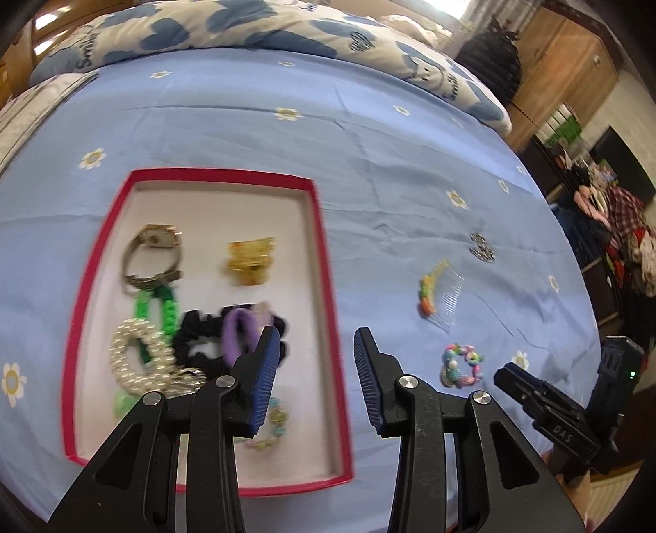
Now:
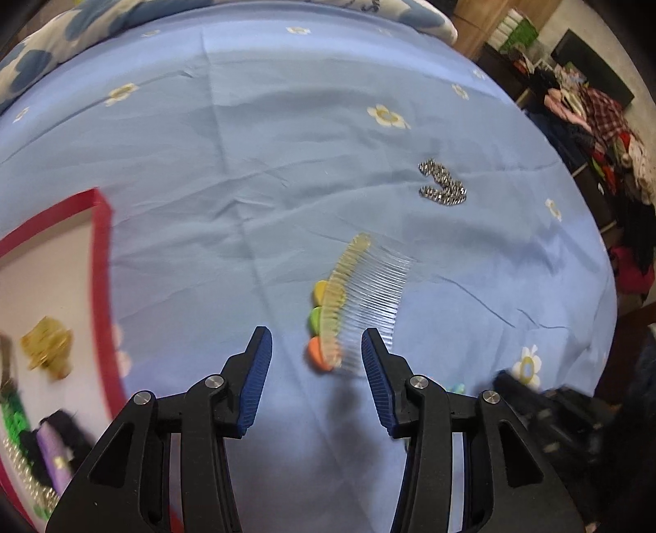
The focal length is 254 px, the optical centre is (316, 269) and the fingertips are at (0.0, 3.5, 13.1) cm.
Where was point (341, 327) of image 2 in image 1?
[435, 299]
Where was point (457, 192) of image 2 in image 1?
[489, 255]
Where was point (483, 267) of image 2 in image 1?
[499, 299]
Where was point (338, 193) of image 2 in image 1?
[432, 237]
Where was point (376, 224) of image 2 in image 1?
[449, 258]
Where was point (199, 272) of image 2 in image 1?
[369, 253]
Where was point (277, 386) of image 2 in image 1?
[406, 319]
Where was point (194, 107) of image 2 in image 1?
[353, 155]
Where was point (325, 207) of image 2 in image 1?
[426, 242]
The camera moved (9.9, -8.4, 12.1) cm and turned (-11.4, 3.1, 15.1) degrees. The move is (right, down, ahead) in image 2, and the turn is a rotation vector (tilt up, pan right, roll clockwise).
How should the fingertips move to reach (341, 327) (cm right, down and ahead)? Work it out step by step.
Same point in image 1: (435, 299)
Lens distortion: small
Without the rotation = (435, 299) rotated by (11.4, -3.1, -15.1) degrees = (417, 219)
Parallax in y = 219 - 327 = -108 px
Pixels from centre = 219 - 269 = -50 px
Depth = (focal length * move down - pixels from centre * move ahead) / parallax = (254 * (-8.4) - (-50) * 12.1) / (-108) = (-2133.6 - (-605)) / (-108) = -1528.6 / (-108) = 14.2 cm
Right of the camera = (x - centre x) * depth / focal length = (341 - 316) * 14.2 / 254 = 1.4 cm
Down from the camera = (y - centre y) * depth / focal length = (327 - 269) * 14.2 / 254 = 3.2 cm
From the fingertips = (right, down, depth) - fingertips = (1.4, 3.2, 14.2) - (0.0, 3.5, 13.1) = (1.4, -0.3, 1.1) cm
Would the fingertips close on that exact spot? maybe
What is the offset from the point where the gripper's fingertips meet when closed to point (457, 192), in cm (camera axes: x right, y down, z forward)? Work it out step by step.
Same point in image 1: (489, 255)
Lens distortion: too large to triangulate
Estimated depth ~ 21.9 cm
Right of the camera ~ 14.3 cm
Down from the camera ~ -7.9 cm
From the fingertips = (right, down, depth) - fingertips = (14.3, -7.9, 21.9) - (0.0, 3.5, 13.1) = (14.3, -11.4, 8.8) cm
Would the fingertips close on that exact spot? no
